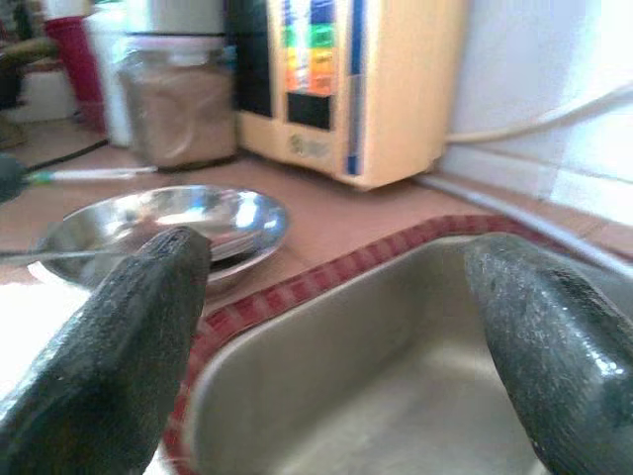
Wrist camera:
Prompt: For this image, determine the depth of the point at (595, 428).
A) 9.9 centimeters
B) 2.0 centimeters
C) 3.4 centimeters
D) 5.8 centimeters
Response: D) 5.8 centimeters

Prompt: How long would a straight line from the point at (334, 345) to the point at (280, 450) be?
A) 14.7 centimeters
B) 5.5 centimeters
C) 9.0 centimeters
D) 3.4 centimeters
Response: C) 9.0 centimeters

Prompt: Determine the additional camera distance of the point at (135, 214) over the point at (62, 259).
A) 8.0 centimeters
B) 5.0 centimeters
Response: A) 8.0 centimeters

Prompt: Tell me the distance from the camera to the point at (334, 345).
A) 54.9 centimeters
B) 16.8 centimeters
C) 30.4 centimeters
D) 9.3 centimeters
Response: C) 30.4 centimeters

Prompt: For this image, determine the depth of the point at (336, 429).
A) 33.1 centimeters
B) 118.1 centimeters
C) 50.5 centimeters
D) 77.2 centimeters
Response: A) 33.1 centimeters

Prompt: distance from camera to the point at (280, 450)?
A) 18.8 centimeters
B) 48.3 centimeters
C) 30.2 centimeters
D) 77.2 centimeters
Response: C) 30.2 centimeters

Prompt: Determine whether the point at (103, 371) is positioned at a distance of less than 3 centimeters from the camera.
A) No
B) Yes
Response: A) No

Prompt: Report the point-to-point distance between the point at (595, 428) and the point at (336, 429).
A) 43.0 centimeters
B) 30.6 centimeters
Response: B) 30.6 centimeters

